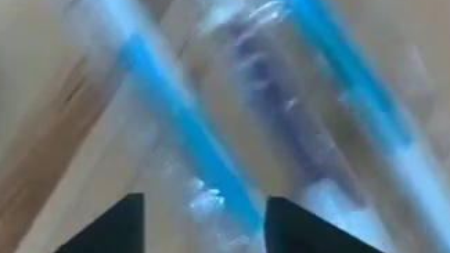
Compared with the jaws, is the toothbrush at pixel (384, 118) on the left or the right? right
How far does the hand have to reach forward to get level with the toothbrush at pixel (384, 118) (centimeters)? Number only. 2.6
